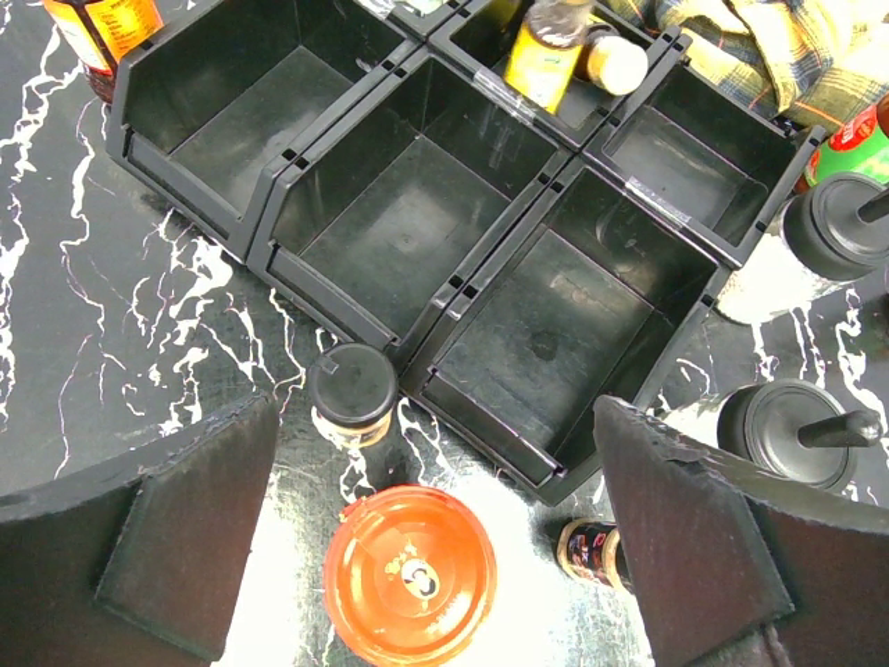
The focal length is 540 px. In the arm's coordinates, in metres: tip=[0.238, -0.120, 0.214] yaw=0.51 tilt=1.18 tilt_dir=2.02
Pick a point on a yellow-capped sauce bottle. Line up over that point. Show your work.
Yellow-capped sauce bottle: at (103, 28)
Where the gripper would land: (399, 468)
Offset right in the image: about -0.188 m
Offset up in the image: about 0.244 m
Image right, in the arm's axes = (cos(yaw), sin(yaw)) = (cos(0.51), sin(0.51)) = (0.873, 0.488)
Image up, in the arm's axes = (-sin(yaw), cos(yaw)) = (-0.488, 0.873)
Move = offset right * image right + offset up * image up = -0.188 * (0.873, 0.488) + 0.244 * (-0.488, 0.873) = (-0.283, 0.121) m
Goal = tip + move = (0.238, -0.120) + (-0.283, 0.121) = (-0.045, 0.001) m
Distance to move = sqrt((-0.283)^2 + 0.121^2) = 0.308 m
Lined up before moving (within 0.02 m)? 0.308 >= 0.02, so no
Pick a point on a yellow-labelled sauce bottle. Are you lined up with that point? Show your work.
Yellow-labelled sauce bottle: at (547, 45)
Where the gripper would land: (399, 468)
Offset right in the image: about 0.073 m
Offset up in the image: about 0.235 m
Image right, in the arm's axes = (cos(yaw), sin(yaw)) = (cos(0.51), sin(0.51)) = (0.873, 0.488)
Image up, in the arm's axes = (-sin(yaw), cos(yaw)) = (-0.488, 0.873)
Move = offset right * image right + offset up * image up = 0.073 * (0.873, 0.488) + 0.235 * (-0.488, 0.873) = (-0.051, 0.241) m
Goal = tip + move = (0.238, -0.120) + (-0.051, 0.241) = (0.187, 0.121) m
Distance to move = sqrt((-0.051)^2 + 0.241^2) = 0.246 m
Lined up (within 0.02 m)? 0.246 >= 0.02, so no
